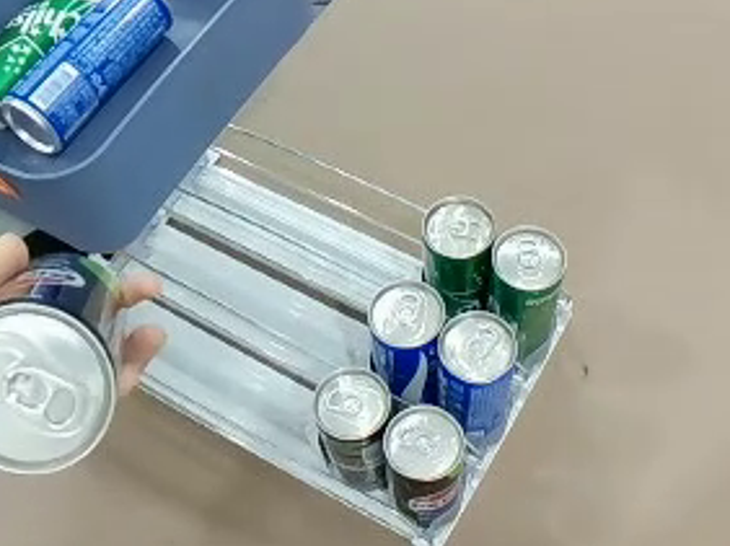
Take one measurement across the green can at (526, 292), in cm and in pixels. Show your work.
Real span ≈ 4.6 cm
Edge pixels: (490, 290), (557, 294)
Span in pixels = √((557 − 490)² + (294 − 290)²) = 67 px
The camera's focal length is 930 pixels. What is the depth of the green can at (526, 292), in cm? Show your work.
Depth = focal length × real span / span in pixels = 930 × 4.6 / 67 = 63.9 cm
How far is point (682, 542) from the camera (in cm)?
66.1
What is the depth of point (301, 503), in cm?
70.2
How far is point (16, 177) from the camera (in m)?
0.501
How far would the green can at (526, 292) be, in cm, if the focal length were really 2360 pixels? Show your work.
Depth = focal length × real span / span in pixels = 2360 × 4.6 / 67 = 162.0 cm
